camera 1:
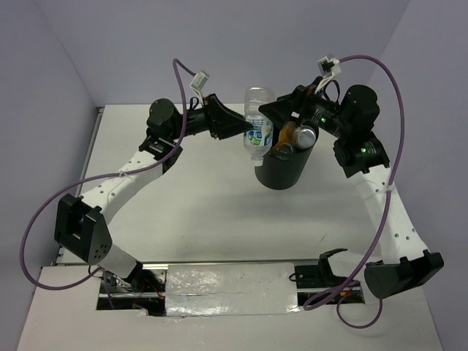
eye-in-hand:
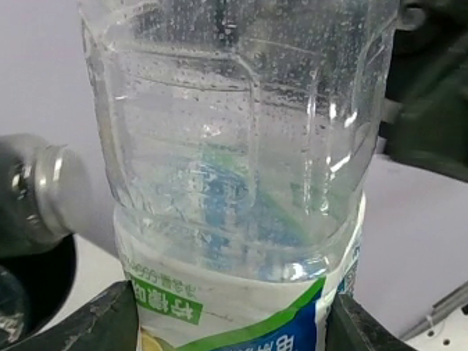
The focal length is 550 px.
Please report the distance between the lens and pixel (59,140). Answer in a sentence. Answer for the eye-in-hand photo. The z-distance from the camera to pixel (59,140) is 28.4 inches.
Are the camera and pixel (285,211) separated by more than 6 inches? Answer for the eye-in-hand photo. No
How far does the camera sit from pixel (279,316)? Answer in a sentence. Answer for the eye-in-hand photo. Pixel (279,316) appears at a camera distance of 5.0 inches.
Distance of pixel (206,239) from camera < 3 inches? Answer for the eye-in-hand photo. No
